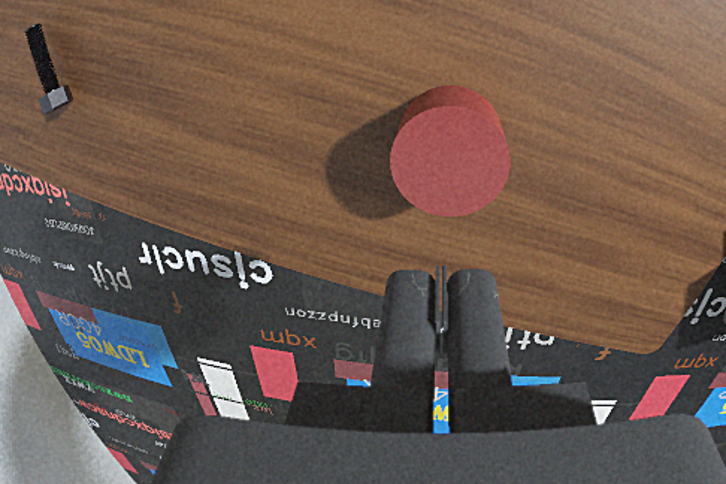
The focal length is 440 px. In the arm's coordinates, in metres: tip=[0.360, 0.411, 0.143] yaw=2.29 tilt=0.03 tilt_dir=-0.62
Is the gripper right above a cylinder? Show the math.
Cylinder: at (450, 153)
Going straight down, the gripper lands at: (445, 174)
Gap right in the picture: about 0.002 m
Gap up in the picture: about 0.009 m
Picture right, in the arm's axes = (cos(yaw), sin(yaw)) = (cos(2.29), sin(2.29)) = (-0.659, 0.752)
Picture up, in the arm's axes = (-sin(yaw), cos(yaw)) = (-0.752, -0.659)
Move = gap right * picture right + gap up * picture up = 0.002 * (-0.659, 0.752) + 0.009 * (-0.752, -0.659) = (-0.008, -0.004) m
New position = tip + move = (0.360, 0.411) + (-0.008, -0.004) = (0.352, 0.407) m
Distance to move = sqrt((-0.008)^2 + (-0.004)^2) = 0.009 m
Lined up (within 0.02 m)? 0.009 < 0.02, so yes
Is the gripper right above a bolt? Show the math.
Bolt: at (47, 72)
Going straight down, the gripper lands at: (445, 174)
Gap right in the picture: about -0.229 m
Gap up in the picture: about 0.059 m
Picture right, in the arm's axes = (cos(yaw), sin(yaw)) = (cos(2.29), sin(2.29)) = (-0.659, 0.752)
Picture up, in the arm's axes = (-sin(yaw), cos(yaw)) = (-0.752, -0.659)
Move = gap right * picture right + gap up * picture up = -0.229 * (-0.659, 0.752) + 0.059 * (-0.752, -0.659) = (0.107, -0.211) m
New position = tip + move = (0.360, 0.411) + (0.107, -0.211) = (0.467, 0.200) m
Distance to move = sqrt(0.107^2 + (-0.211)^2) = 0.237 m
Lined up (within 0.02 m)? 0.237 >= 0.02, so no
